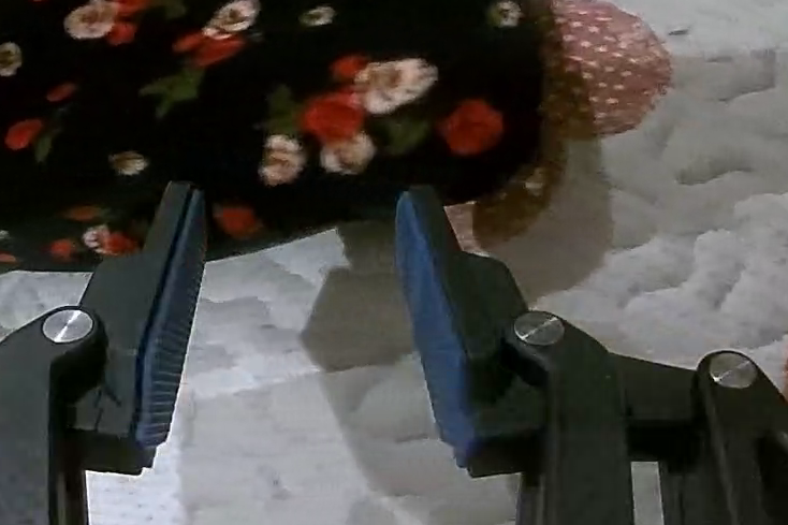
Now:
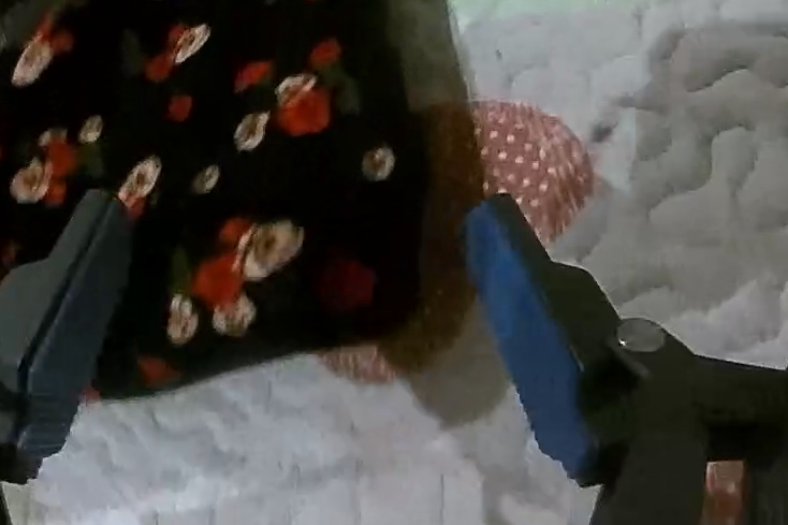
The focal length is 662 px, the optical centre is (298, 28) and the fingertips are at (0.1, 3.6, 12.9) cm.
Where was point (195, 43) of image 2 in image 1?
out of view
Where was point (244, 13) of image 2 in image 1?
out of view
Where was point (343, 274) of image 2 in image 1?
[470, 117]
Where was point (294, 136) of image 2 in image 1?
out of view
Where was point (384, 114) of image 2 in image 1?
out of view
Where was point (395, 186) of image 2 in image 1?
[519, 37]
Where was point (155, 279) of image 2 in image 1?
[247, 121]
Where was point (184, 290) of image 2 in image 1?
[286, 128]
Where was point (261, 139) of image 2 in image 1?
out of view
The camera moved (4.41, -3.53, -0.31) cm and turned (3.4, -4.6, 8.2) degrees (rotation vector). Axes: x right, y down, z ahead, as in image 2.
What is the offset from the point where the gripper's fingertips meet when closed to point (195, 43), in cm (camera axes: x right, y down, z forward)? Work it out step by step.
Match in image 1: out of view, so can't triangulate
Estimated depth ≈ 21.1 cm
Right of the camera = (x − centre x) × depth / focal length = (195 − 298) × 21.1 / 662 = -3.3 cm
Down from the camera = (y − centre y) × depth / focal length = (43 − 28) × 21.1 / 662 = 0.5 cm
From the fingertips = (right, down, depth) − fingertips = (-3.3, 0.5, 21.1) − (0.1, 3.6, 12.9) = (-3.4, -3.1, 8.2) cm
Is that point where the fingertips would close? no
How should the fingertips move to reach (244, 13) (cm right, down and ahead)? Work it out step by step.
Match in image 1: out of view, so can't triangulate
Estimated depth ≈ 20.7 cm
Right of the camera = (x − centre x) × depth / focal length = (244 − 298) × 20.7 / 662 = -1.7 cm
Down from the camera = (y − centre y) × depth / focal length = (13 − 28) × 20.7 / 662 = -0.5 cm
From the fingertips = (right, down, depth) − fingertips = (-1.7, -0.5, 20.7) − (0.1, 3.6, 12.9) = (-1.8, -4.1, 7.8) cm
Is that point where the fingertips would close? no
